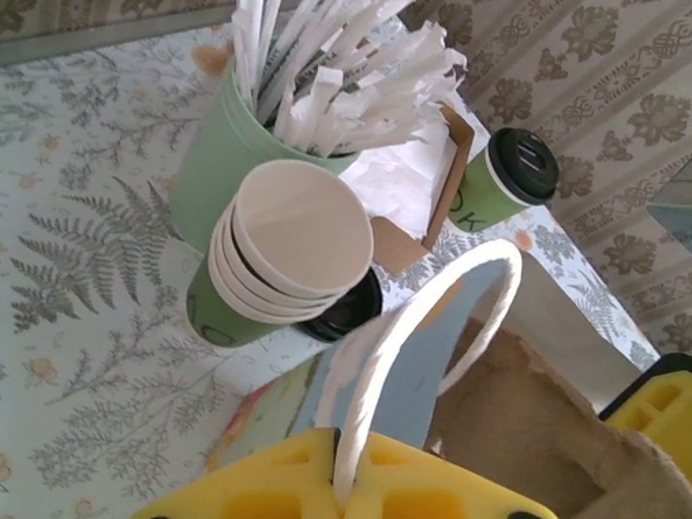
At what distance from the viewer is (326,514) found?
0.064 meters

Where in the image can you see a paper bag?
[545,439]

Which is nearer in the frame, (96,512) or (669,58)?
(96,512)

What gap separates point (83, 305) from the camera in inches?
14.77

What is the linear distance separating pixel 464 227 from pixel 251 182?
13.95 inches

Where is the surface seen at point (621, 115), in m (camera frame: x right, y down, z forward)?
(0.361, -0.189, 0.704)

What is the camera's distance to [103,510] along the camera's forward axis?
329 millimetres

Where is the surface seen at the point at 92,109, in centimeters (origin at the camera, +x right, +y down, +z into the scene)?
(-21.6, -12.7, 44.4)

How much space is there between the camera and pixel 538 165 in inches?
21.43

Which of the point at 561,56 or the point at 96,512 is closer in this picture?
the point at 96,512

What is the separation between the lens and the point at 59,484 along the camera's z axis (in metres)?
0.322

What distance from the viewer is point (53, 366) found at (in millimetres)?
348

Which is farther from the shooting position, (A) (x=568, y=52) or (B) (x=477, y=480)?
(A) (x=568, y=52)

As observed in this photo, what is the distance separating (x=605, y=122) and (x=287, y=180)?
1.842ft

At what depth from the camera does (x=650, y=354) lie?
731mm

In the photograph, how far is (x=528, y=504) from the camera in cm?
6.7

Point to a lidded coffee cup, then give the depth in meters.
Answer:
(509, 179), 0.529 meters

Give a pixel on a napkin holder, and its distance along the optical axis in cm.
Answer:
(414, 187), 55.1 cm

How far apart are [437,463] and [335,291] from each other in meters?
0.225

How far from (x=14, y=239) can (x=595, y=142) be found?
2.308ft
